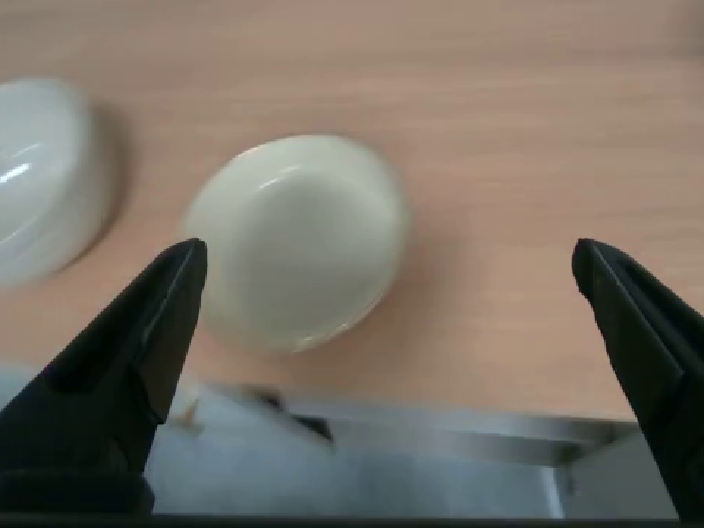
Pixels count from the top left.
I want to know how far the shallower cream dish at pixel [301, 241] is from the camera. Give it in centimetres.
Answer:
36.5cm
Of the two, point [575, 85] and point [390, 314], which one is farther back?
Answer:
point [575, 85]
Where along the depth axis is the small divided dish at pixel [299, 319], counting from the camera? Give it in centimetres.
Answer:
not in the image
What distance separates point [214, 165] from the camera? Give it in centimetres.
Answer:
42.9cm
